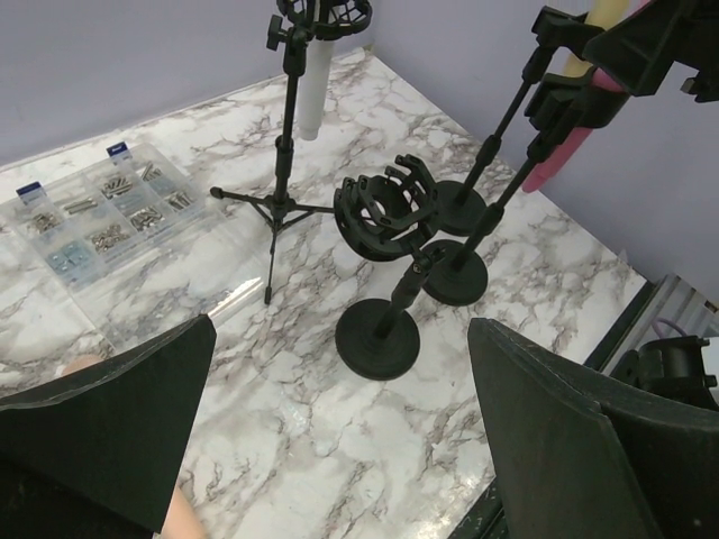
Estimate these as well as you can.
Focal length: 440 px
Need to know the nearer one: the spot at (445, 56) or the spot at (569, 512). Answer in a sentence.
I'd say the spot at (569, 512).
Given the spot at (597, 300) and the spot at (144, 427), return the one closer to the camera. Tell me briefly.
The spot at (144, 427), by the look of it.
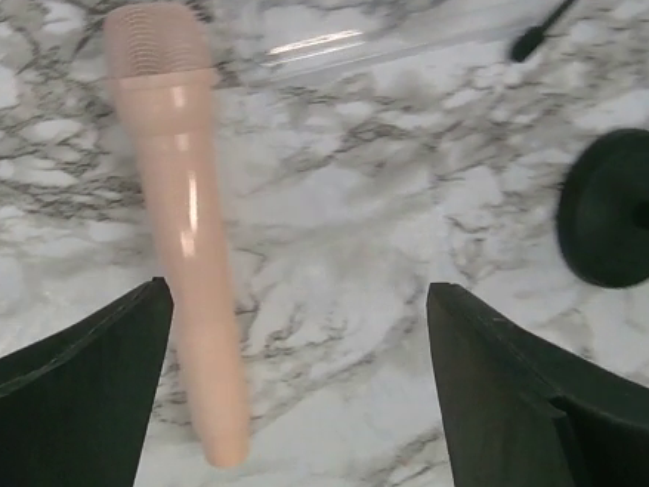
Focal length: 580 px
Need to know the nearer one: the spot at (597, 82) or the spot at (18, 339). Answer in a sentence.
I'd say the spot at (18, 339).
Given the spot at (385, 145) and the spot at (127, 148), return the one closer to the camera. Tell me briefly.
The spot at (127, 148), by the look of it.
